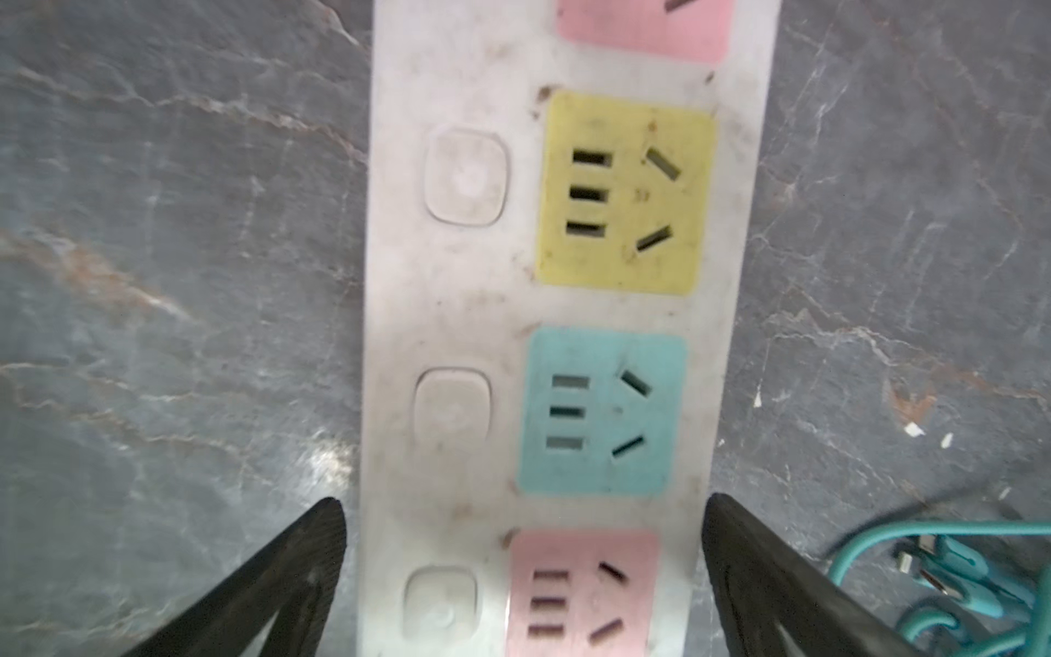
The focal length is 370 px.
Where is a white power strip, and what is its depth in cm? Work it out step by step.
Pixel: (501, 496)
Edge pixels: (365, 321), (730, 333)
Span in pixels = √((730 − 365)² + (333 − 321)²) = 365 px
Actual span ≈ 7.8 cm
Depth = focal length × actual span / span in pixels = 370 × 7.8 / 365 = 7.9 cm
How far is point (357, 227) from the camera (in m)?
0.096
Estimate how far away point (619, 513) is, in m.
0.084
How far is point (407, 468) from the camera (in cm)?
7.8
